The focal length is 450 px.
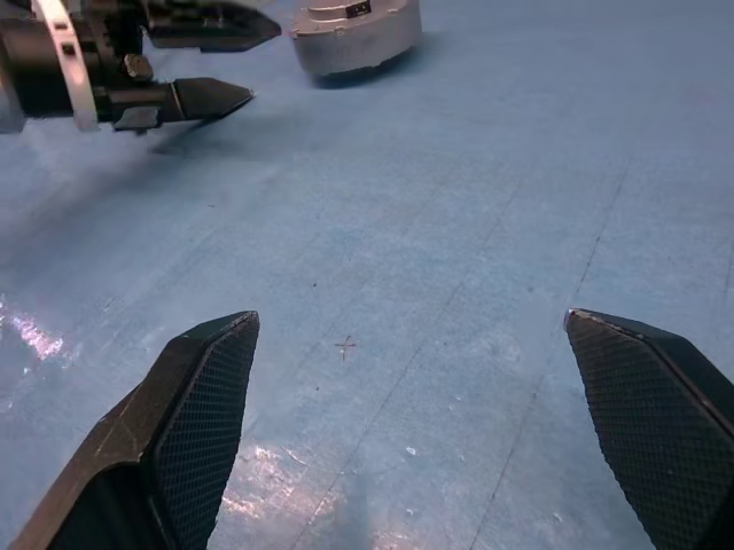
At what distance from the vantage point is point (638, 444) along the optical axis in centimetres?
7.5

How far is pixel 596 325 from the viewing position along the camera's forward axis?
9.0 cm

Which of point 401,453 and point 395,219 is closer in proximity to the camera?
point 401,453

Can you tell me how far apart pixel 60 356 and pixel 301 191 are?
132 millimetres

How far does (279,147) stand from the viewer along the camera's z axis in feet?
0.892

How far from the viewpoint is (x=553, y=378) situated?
134 millimetres

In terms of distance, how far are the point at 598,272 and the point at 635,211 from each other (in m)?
0.034

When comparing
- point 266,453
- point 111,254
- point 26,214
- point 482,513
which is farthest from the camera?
point 26,214

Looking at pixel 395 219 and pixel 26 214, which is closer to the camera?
pixel 395 219

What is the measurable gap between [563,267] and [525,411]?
59mm

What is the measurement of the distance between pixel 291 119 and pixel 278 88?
0.056 m

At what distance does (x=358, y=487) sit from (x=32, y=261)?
9.06 inches

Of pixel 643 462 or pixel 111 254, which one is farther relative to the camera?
pixel 111 254

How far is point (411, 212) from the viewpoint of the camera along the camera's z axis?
0.209 meters

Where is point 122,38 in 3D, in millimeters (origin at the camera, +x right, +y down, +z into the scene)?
(-131, -130, 244)

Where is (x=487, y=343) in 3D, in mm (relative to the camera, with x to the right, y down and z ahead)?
(42, 23, 152)

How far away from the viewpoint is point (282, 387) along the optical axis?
5.99 inches

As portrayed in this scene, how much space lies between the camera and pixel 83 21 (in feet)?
0.763

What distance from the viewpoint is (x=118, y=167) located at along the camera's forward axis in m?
0.303

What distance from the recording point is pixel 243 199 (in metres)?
0.242

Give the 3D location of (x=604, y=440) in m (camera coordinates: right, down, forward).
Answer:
(0.046, 0.032, 0.086)

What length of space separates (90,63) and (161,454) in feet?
0.827

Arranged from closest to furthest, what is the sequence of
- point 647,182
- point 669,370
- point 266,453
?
point 669,370, point 266,453, point 647,182
